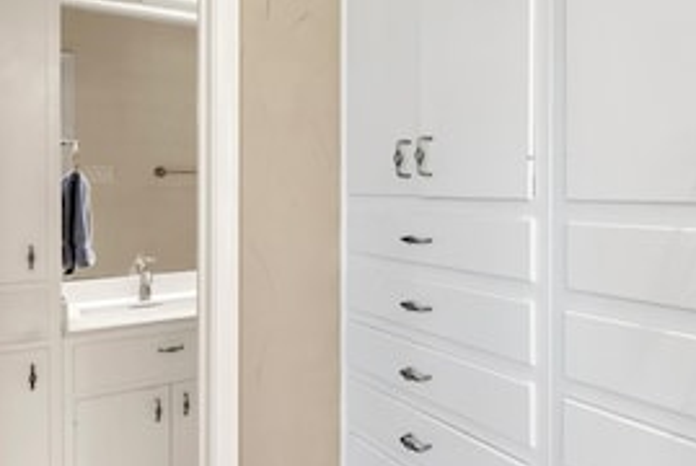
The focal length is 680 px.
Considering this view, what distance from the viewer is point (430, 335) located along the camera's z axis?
1516 millimetres

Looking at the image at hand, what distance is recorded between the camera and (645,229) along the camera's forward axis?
969 millimetres

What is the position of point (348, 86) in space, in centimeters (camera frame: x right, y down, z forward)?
(2, -39, 183)

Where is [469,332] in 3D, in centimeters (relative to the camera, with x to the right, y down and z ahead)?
(26, 20, 137)

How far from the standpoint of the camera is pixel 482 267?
1.33 metres

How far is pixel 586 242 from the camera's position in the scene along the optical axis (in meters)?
1.08

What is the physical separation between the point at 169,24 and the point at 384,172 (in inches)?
76.6

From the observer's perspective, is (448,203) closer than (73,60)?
Yes

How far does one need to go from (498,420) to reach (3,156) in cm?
201

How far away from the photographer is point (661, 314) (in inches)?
37.6

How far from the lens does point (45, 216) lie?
2692 millimetres

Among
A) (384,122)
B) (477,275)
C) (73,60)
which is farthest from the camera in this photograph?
(73,60)

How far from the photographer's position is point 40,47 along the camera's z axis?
8.55ft

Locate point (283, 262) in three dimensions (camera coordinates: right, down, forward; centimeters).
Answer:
(-14, 7, 181)

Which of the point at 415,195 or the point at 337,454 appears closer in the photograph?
the point at 415,195

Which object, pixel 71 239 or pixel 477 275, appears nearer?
pixel 477 275

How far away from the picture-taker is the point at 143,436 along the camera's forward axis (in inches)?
114

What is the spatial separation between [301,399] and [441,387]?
1.64 ft

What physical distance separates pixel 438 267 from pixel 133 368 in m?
1.75

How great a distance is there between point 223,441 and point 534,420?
83 cm

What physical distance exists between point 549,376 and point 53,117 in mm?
2108

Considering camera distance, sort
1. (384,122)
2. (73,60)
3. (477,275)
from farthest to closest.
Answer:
1. (73,60)
2. (384,122)
3. (477,275)

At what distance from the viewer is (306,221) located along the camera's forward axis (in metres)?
1.83
